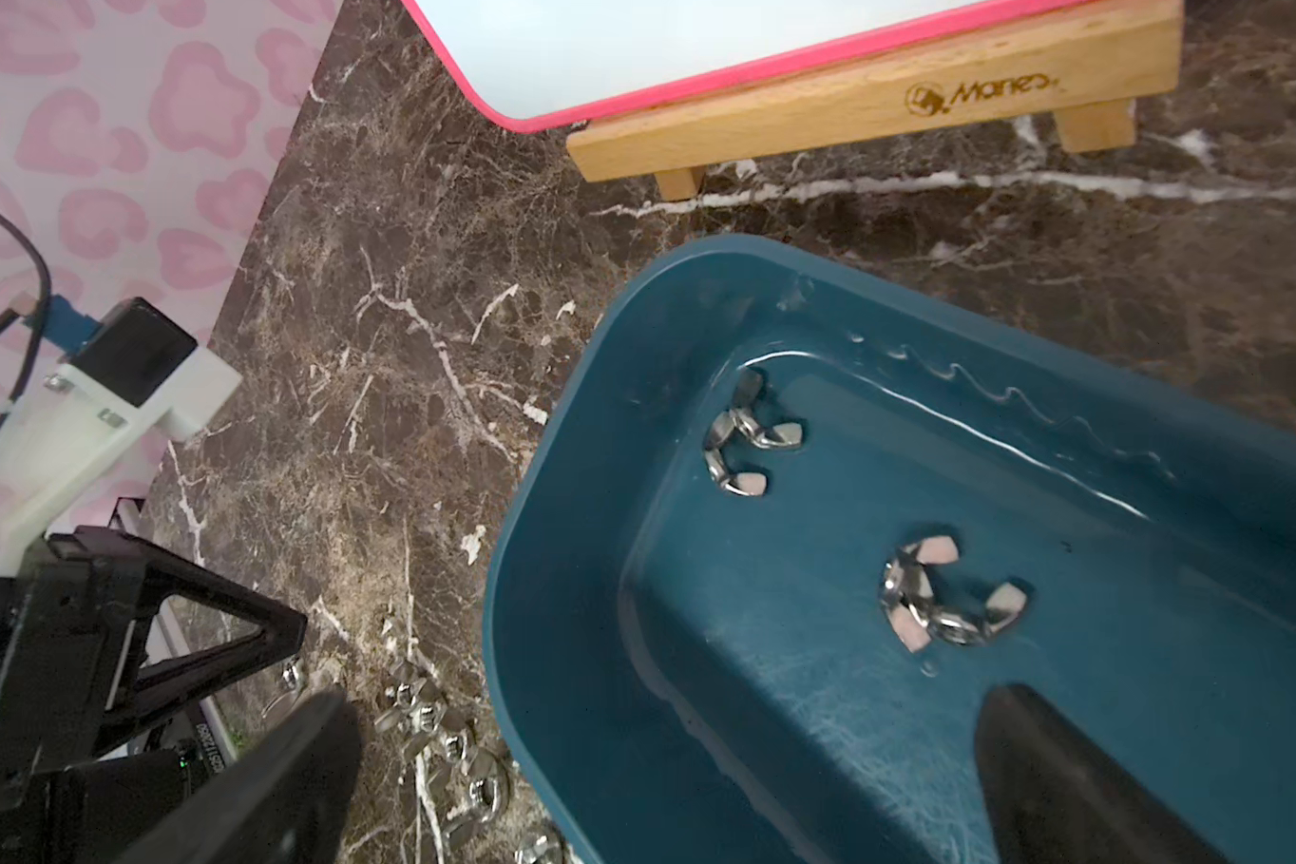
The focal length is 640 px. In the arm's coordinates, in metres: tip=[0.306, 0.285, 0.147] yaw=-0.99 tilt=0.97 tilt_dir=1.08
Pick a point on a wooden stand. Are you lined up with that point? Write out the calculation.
Wooden stand: at (1076, 61)
Where the gripper would land if lowered vertically: (899, 674)
Gap right in the picture: about 0.074 m
Gap up in the picture: about 0.135 m
Picture right, in the arm's axes = (cos(yaw), sin(yaw)) = (cos(-0.99), sin(-0.99)) = (0.549, -0.836)
Picture up, in the arm's axes = (-sin(yaw), cos(yaw)) = (0.836, 0.549)
Move = gap right * picture right + gap up * picture up = 0.074 * (0.549, -0.836) + 0.135 * (0.836, 0.549) = (0.153, 0.012) m
New position = tip + move = (0.306, 0.285) + (0.153, 0.012) = (0.459, 0.297) m
Length of the move = sqrt(0.153^2 + 0.012^2) = 0.153 m
Lined up (within 0.02 m)? 0.153 >= 0.02, so no
